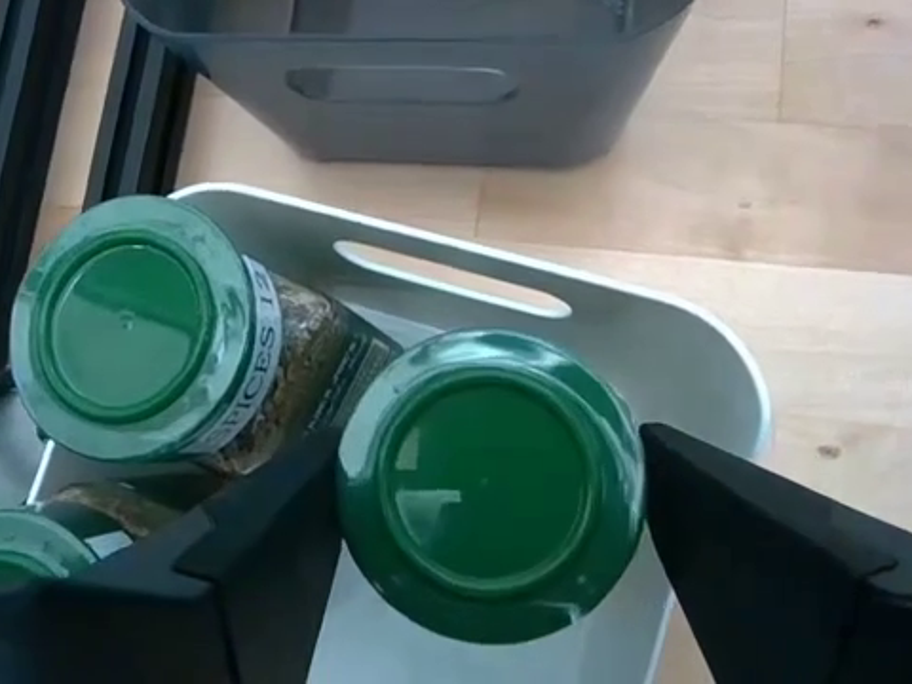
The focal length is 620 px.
Is the strip of image to the left of the lid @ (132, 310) wider than the strip to its right?
no

If the lid slid steadily rightward across the picture while the green-lidded jar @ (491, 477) stayed put, would their side-to-side gap shrink at first?
yes

